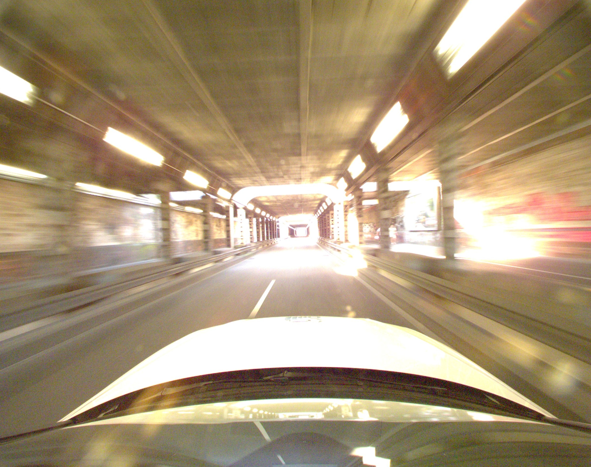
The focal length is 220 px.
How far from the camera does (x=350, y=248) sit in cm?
1098

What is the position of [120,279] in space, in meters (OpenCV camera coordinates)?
(-4.23, 1.11, 5.21)

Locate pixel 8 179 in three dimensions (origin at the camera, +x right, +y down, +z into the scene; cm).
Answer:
(-1072, -192, 814)

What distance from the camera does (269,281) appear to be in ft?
23.5

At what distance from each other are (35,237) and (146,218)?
670 centimetres

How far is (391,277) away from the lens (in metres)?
6.13

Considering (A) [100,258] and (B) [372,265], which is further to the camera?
(A) [100,258]

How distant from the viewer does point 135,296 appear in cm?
551

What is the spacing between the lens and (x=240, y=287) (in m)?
6.70

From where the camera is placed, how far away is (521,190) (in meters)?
9.06

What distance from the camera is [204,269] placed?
31.2ft

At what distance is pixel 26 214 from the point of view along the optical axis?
8813mm

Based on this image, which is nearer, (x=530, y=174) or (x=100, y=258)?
(x=530, y=174)

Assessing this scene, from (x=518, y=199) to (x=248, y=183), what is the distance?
13.1 m

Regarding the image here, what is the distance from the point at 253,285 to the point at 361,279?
3.46m

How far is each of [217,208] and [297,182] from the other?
45.7ft

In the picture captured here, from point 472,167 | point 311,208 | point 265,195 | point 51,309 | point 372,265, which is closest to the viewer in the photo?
point 51,309

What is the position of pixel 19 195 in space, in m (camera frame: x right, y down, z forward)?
(-10.94, -1.40, 8.62)

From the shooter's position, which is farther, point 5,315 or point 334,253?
point 334,253

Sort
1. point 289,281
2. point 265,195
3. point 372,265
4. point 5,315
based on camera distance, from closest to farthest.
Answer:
point 5,315
point 289,281
point 372,265
point 265,195

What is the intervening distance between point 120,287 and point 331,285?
5291 millimetres

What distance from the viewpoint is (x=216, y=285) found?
7170 millimetres

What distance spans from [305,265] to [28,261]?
11128 mm
